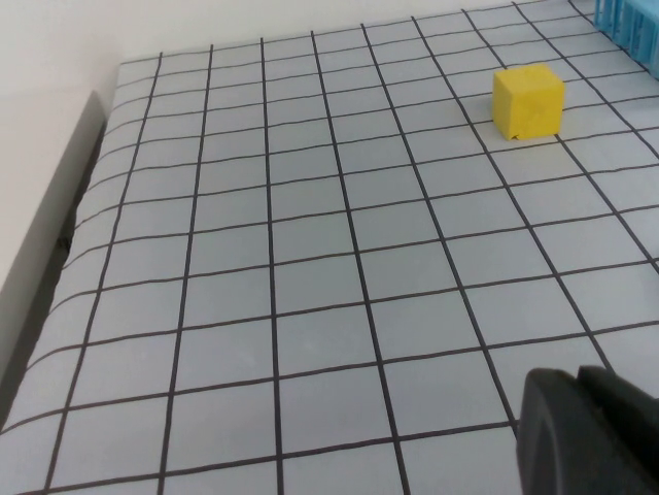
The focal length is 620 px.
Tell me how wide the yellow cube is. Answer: 49 millimeters or so.
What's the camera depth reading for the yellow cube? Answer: Around 423 millimeters.
